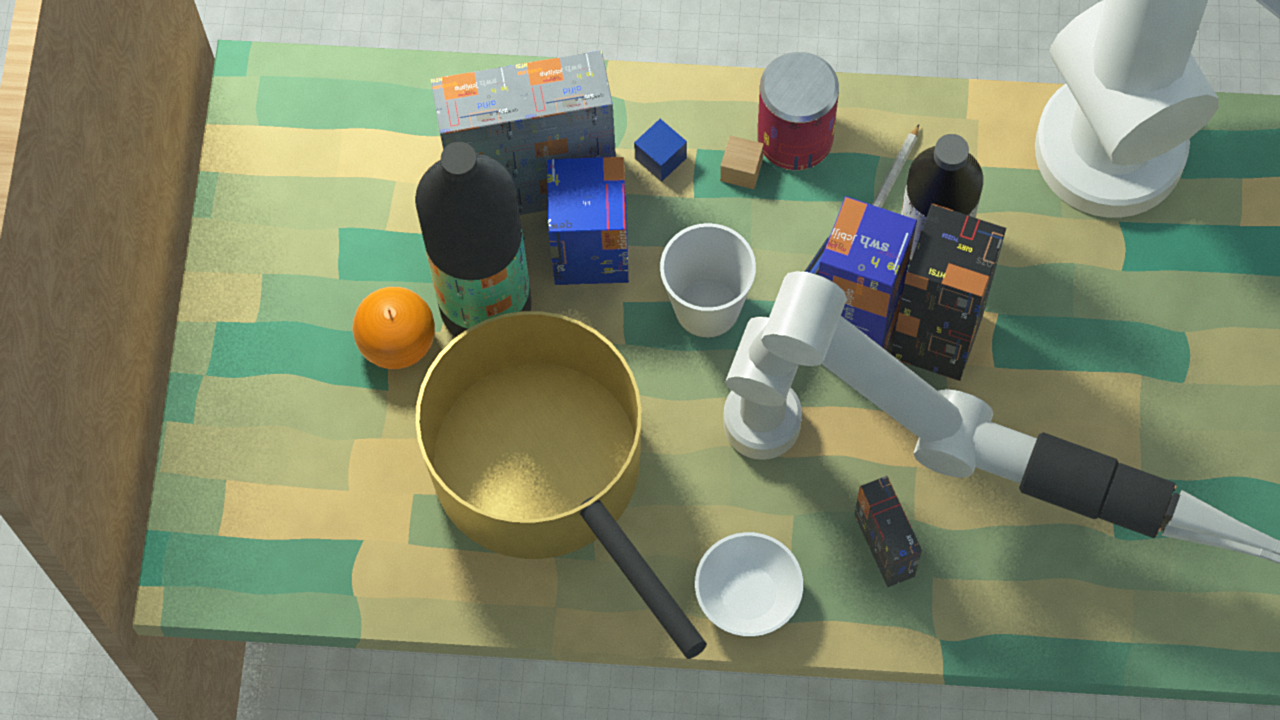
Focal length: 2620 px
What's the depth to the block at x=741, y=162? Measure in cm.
250 centimeters.

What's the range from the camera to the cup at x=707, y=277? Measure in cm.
248 centimeters.

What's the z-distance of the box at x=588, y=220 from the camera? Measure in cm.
238 centimeters.

